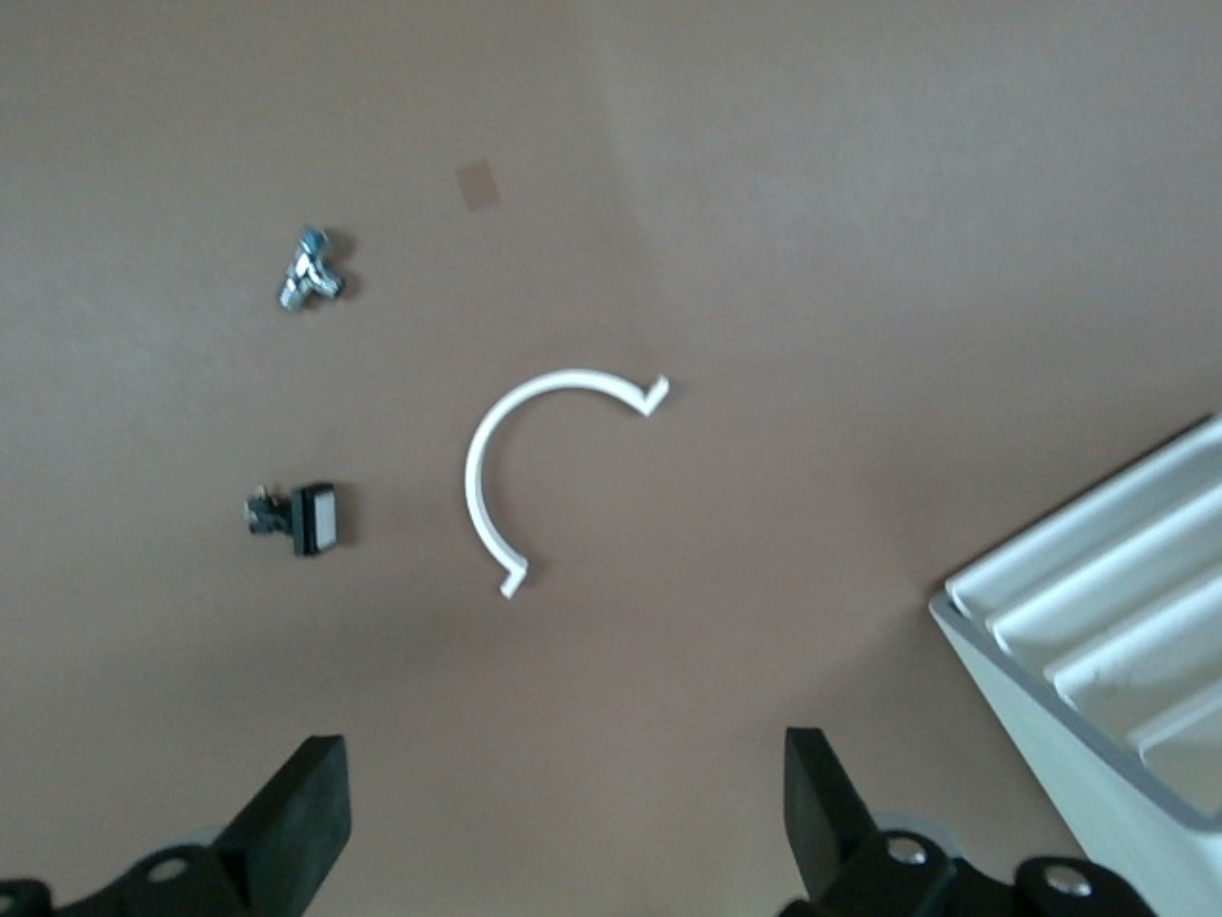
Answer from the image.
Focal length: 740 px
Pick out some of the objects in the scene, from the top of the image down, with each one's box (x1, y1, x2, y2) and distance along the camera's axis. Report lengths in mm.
silver metal fitting: [279, 227, 346, 311]; 513 mm
white plastic tray: [947, 418, 1222, 829]; 490 mm

